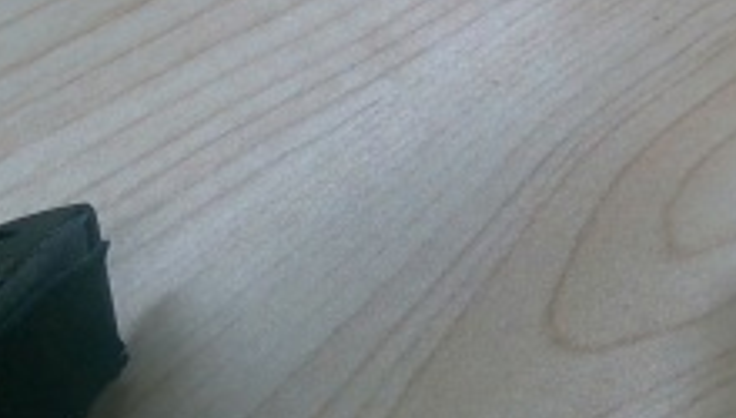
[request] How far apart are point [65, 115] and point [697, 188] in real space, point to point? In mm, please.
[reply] Approx. 96 mm.
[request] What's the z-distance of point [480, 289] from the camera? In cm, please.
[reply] Approx. 10.0 cm.
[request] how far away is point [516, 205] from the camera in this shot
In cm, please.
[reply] Approx. 10.4 cm.
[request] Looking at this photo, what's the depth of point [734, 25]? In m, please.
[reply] Approx. 0.115 m.
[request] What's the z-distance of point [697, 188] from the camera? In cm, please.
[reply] Approx. 10.4 cm.
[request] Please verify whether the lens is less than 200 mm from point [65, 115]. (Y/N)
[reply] Y.
